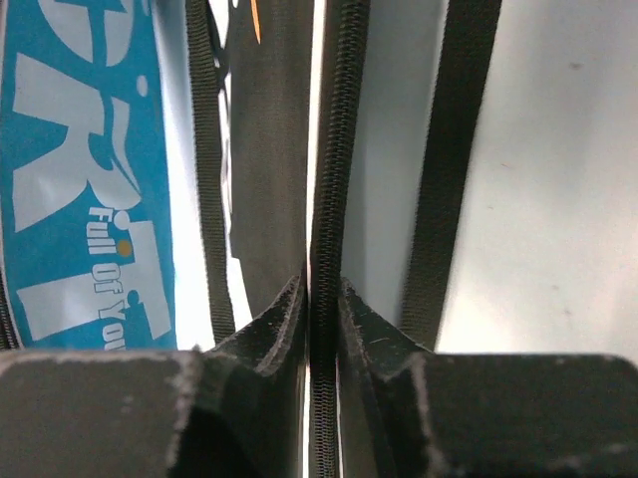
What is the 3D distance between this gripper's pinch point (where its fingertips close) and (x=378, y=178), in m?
0.066

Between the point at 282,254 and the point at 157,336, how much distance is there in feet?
0.437

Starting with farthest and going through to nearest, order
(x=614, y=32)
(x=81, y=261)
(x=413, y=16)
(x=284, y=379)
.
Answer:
(x=81, y=261)
(x=413, y=16)
(x=614, y=32)
(x=284, y=379)

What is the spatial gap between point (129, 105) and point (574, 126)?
0.755ft

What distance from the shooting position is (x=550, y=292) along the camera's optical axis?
0.143 metres

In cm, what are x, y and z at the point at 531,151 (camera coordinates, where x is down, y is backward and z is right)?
(-3.3, -14.0, 7.6)

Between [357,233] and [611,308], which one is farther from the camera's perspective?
[357,233]

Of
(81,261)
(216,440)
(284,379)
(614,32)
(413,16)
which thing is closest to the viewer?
(216,440)

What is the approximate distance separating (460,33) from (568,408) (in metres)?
0.154

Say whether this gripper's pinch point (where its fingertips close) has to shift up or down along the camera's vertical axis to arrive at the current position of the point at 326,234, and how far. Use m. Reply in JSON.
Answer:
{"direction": "up", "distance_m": 0.019}

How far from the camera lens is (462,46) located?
0.150 metres

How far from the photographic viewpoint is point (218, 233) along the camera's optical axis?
0.233 m

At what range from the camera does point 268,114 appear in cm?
18.1

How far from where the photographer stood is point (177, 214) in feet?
0.885

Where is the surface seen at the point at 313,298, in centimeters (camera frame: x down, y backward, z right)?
(1.8, -12.3, -0.3)

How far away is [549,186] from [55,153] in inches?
9.05

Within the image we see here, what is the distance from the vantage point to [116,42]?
21.7 centimetres

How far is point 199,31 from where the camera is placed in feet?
0.665

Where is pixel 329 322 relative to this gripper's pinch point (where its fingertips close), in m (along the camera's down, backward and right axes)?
(0.009, 0.027, 0.003)

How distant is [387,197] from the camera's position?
0.186 meters

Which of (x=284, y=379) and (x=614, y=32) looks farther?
(x=614, y=32)

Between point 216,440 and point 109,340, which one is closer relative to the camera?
point 216,440

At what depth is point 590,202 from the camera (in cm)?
12.9

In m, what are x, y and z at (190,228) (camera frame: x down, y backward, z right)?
(-0.009, -0.268, -0.091)

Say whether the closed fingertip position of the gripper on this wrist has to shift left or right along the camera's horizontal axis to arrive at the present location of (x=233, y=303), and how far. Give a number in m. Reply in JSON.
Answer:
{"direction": "left", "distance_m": 0.054}

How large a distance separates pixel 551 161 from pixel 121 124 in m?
0.226

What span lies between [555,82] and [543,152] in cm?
2.4
